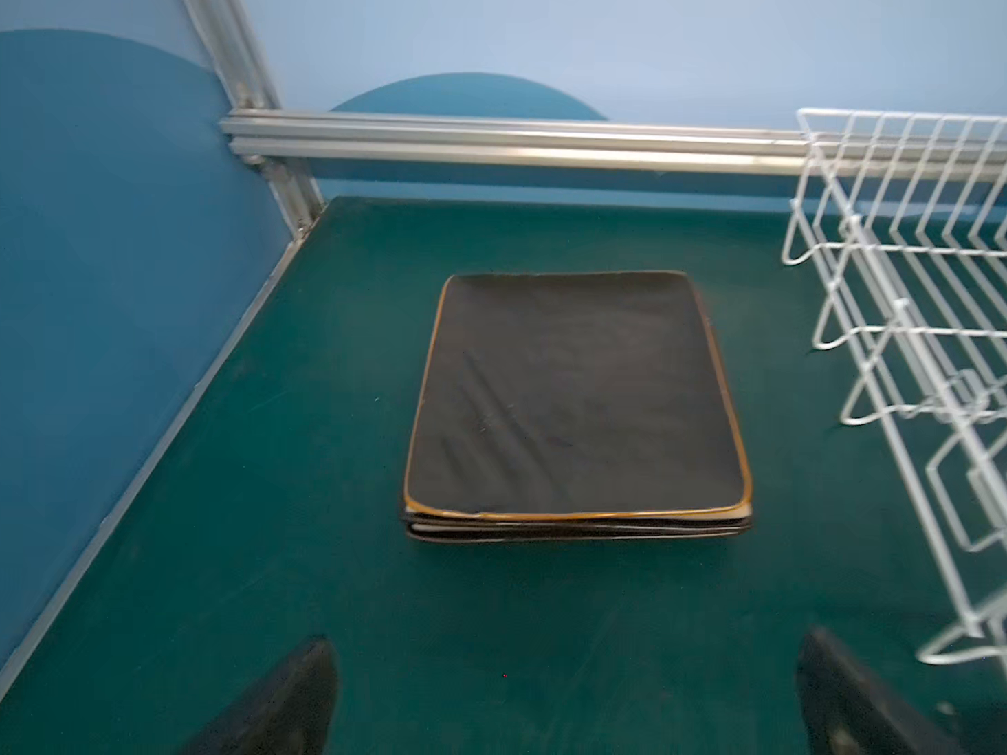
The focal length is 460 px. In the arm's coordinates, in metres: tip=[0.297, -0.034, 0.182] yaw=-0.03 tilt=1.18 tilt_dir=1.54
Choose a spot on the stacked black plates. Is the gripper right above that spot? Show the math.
Stacked black plates: pixel (577, 395)
Where the gripper would land: (557, 743)
Offset right in the picture ~ 0.012 m
Offset up in the picture ~ 0.163 m
Picture right, in the arm's axes = (cos(yaw), sin(yaw)) = (cos(-0.03), sin(-0.03)) = (1.000, -0.030)
Picture up, in the arm's axes = (-sin(yaw), cos(yaw)) = (0.030, 1.000)
Move = offset right * picture right + offset up * picture up = 0.012 * (1.000, -0.030) + 0.163 * (0.030, 1.000) = (0.017, 0.163) m
New position = tip + move = (0.297, -0.034) + (0.017, 0.163) = (0.314, 0.129) m
Length of the move = sqrt(0.017**2 + 0.163**2) = 0.164 m
Lined up (within 0.02 m)? 0.164 >= 0.02, so no
